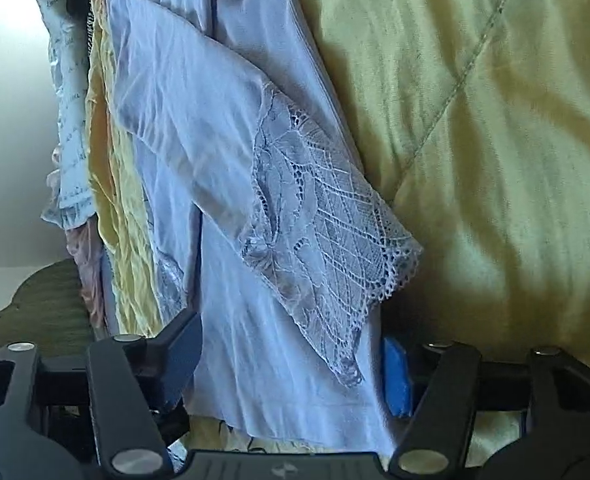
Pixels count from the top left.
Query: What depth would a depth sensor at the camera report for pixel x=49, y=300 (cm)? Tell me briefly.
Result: Approximately 190.0cm.
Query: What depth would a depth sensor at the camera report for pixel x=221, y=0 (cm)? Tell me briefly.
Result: Approximately 22.3cm.
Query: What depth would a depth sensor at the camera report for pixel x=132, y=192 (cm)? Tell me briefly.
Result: Approximately 49.3cm.
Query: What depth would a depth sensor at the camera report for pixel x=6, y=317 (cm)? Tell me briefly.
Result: Approximately 174.8cm.
